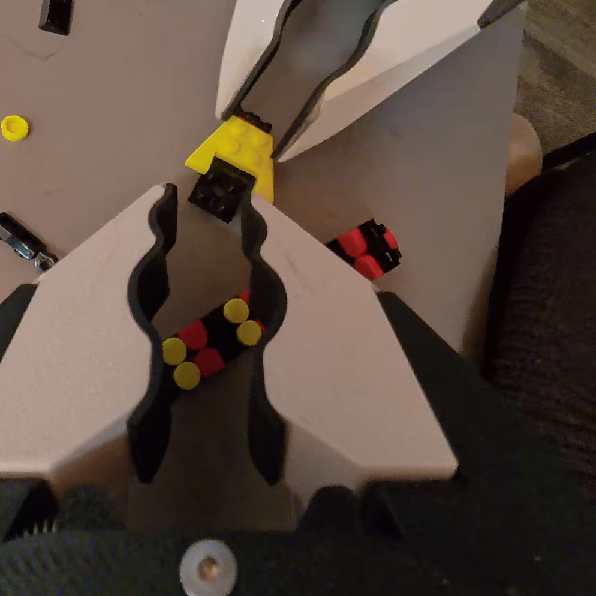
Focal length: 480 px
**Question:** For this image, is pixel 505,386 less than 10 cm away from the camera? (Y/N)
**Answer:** N.

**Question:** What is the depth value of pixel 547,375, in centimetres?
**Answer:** 19.0 cm.

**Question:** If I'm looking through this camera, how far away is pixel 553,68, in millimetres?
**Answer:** 1601 mm.

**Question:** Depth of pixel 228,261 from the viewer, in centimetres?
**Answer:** 16.5 cm.

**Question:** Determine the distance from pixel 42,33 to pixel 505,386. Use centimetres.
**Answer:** 20.6 cm.

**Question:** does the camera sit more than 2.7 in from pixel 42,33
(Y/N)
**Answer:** Y.

